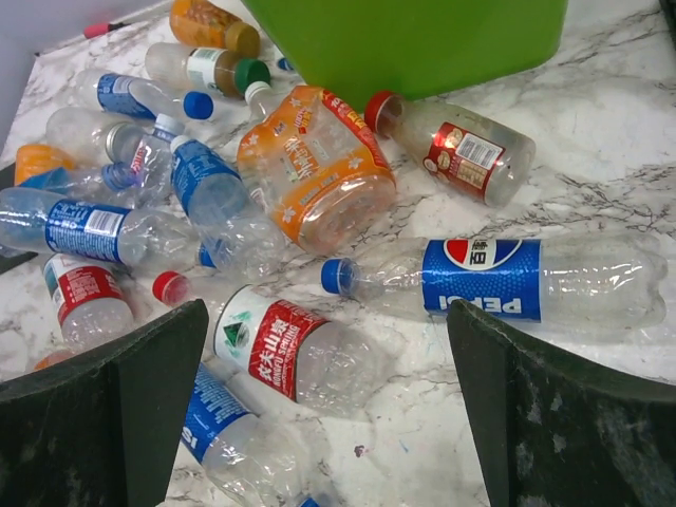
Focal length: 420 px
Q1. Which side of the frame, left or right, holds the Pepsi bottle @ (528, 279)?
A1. right

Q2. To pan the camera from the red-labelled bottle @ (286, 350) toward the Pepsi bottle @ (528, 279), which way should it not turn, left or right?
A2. left

